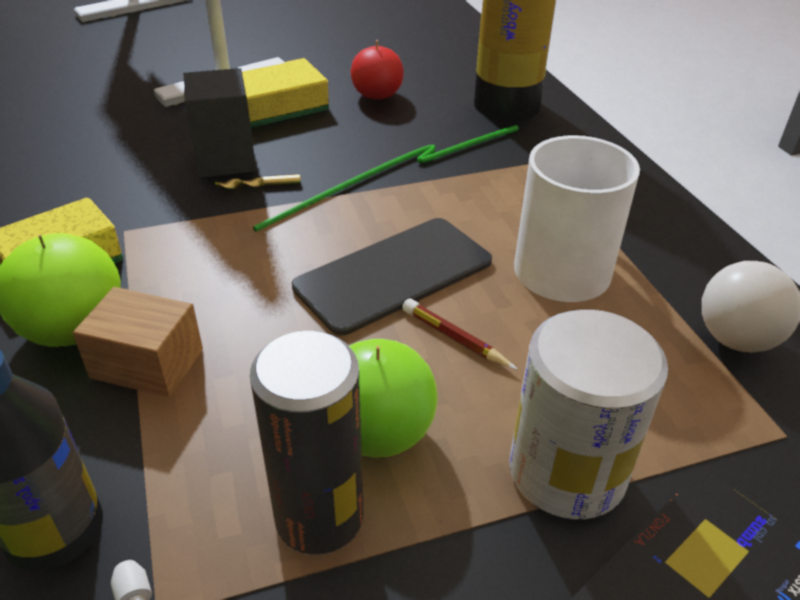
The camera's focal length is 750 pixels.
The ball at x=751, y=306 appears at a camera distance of 523 millimetres.
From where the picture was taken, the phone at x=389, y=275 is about 614 millimetres away.
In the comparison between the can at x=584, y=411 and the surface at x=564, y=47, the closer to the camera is the can at x=584, y=411.
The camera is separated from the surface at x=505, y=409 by 519 millimetres.
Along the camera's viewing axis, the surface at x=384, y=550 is 438 millimetres out.
